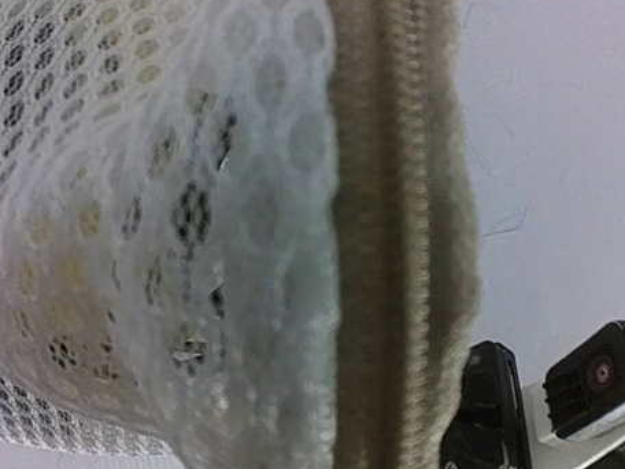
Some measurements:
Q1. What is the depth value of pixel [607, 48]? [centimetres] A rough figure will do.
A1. 55cm

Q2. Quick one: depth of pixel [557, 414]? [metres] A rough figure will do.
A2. 0.17m

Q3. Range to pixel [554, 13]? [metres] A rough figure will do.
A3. 0.56m

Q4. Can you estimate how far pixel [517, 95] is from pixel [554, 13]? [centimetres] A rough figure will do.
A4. 14cm

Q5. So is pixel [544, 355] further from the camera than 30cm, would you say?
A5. Yep

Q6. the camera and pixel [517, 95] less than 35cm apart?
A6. Nope

